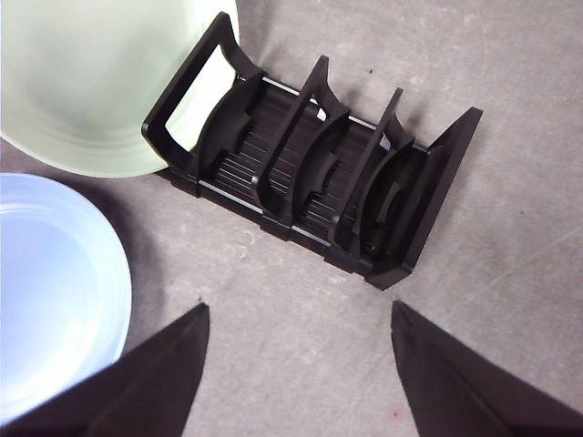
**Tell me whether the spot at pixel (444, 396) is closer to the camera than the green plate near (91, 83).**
yes

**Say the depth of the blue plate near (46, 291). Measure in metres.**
0.296 metres

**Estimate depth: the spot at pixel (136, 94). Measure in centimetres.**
30.2 centimetres

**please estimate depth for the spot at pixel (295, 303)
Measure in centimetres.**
30.1 centimetres

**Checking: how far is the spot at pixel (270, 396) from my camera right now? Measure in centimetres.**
28.2 centimetres

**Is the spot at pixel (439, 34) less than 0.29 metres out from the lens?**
no

